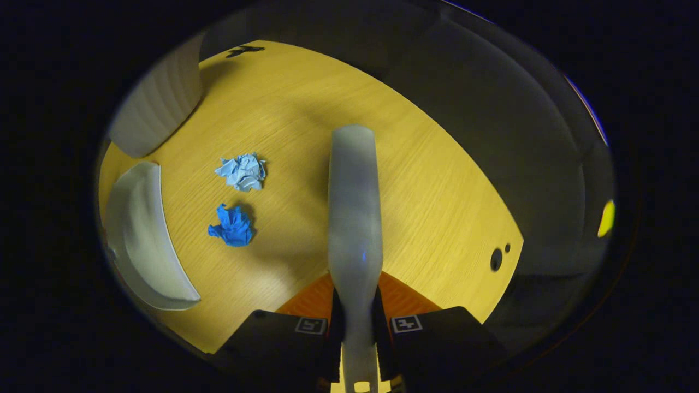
Where along the depth axis is the spot at (471, 284), counting from the camera? In centimetres, please. Number only. Answer: 24.2
Camera-to-spot at (246, 142) range? In centimetres, please. Number only. Answer: 18.9
10 centimeters: is the spot at (404, 81) farther than that from the camera? Answer: yes
Looking at this photo, what's the depth of the spot at (257, 304)? In centimetres, please. Number only. Answer: 15.4
How far away from the viewer does the spot at (340, 106) sit? In centimetres, please. Number only. Answer: 23.8
The spot at (301, 108) — depth? In centimetres, please. Number only. Answer: 22.1
